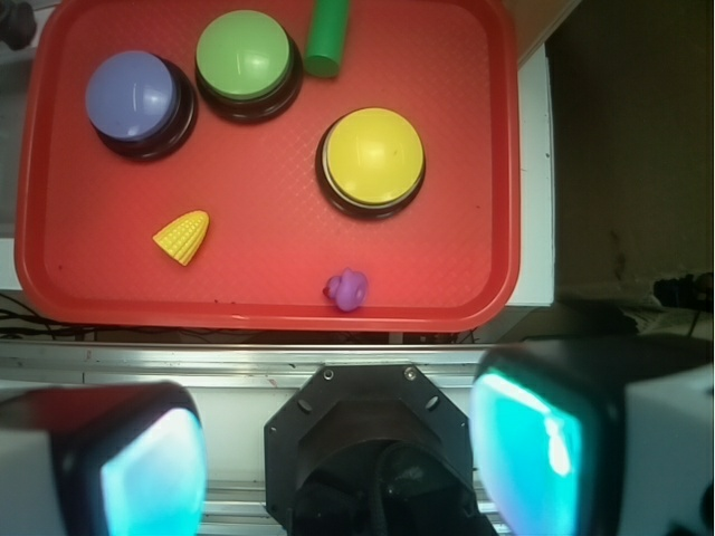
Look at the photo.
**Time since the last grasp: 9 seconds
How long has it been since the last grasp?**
It has been 9 seconds since the last grasp.

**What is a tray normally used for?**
Carrying or holding items

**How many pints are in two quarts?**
Four pints

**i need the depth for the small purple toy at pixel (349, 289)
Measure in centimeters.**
Roughly 27.4 centimetres.

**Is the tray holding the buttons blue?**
No, the tray is red.

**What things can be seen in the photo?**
Three domed buttons, a green cylinder, toy corn, a small purple toy, a tray and gripper parts

